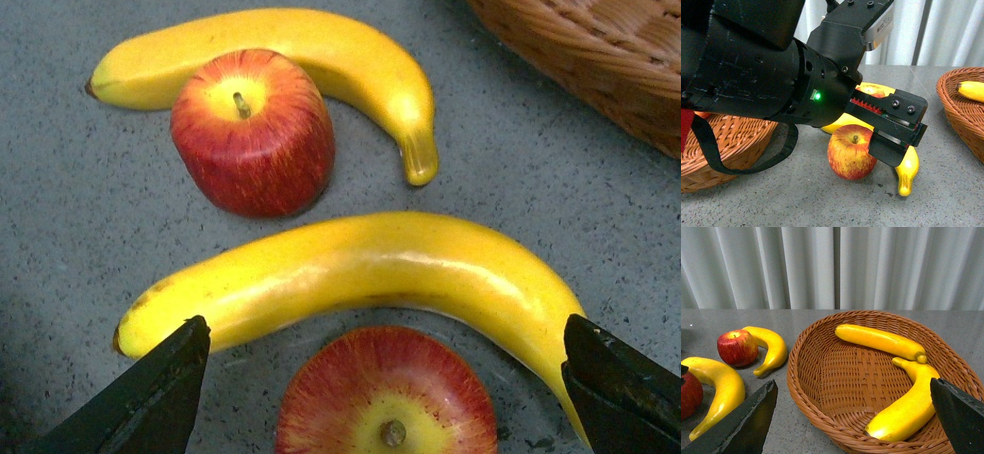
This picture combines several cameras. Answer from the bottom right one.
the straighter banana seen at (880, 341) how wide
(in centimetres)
around 4 centimetres

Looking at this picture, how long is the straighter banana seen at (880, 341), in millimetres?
around 179 millimetres

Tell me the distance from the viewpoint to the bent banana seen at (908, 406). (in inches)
around 9 inches

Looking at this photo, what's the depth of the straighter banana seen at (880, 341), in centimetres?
around 37 centimetres

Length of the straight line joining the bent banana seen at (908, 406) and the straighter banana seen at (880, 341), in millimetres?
around 172 millimetres

